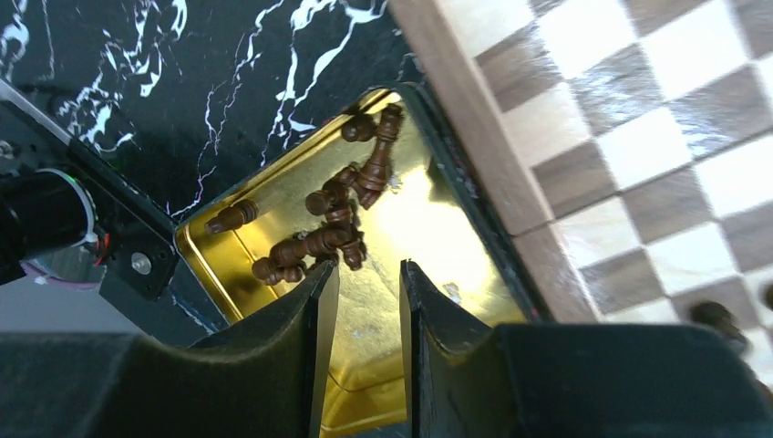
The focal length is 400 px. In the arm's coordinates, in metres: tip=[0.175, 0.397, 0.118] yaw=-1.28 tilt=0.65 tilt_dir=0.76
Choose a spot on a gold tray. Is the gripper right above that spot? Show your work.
Gold tray: at (417, 227)
Where the gripper would land: (425, 206)
Offset right in the image ~ -0.004 m
Offset up in the image ~ -0.014 m
Image right, in the arm's axes = (cos(yaw), sin(yaw)) = (cos(-1.28), sin(-1.28)) = (0.287, -0.958)
Image up, in the arm's axes = (-sin(yaw), cos(yaw)) = (0.958, 0.287)
Move = offset right * image right + offset up * image up = -0.004 * (0.287, -0.958) + (-0.014) * (0.958, 0.287) = (-0.015, 0.000) m
New position = tip + move = (0.175, 0.397) + (-0.015, 0.000) = (0.160, 0.397) m
Length of the move = sqrt((-0.015)**2 + 0.000**2) = 0.015 m
Lined up (within 0.02 m)? 0.015 < 0.02, so yes
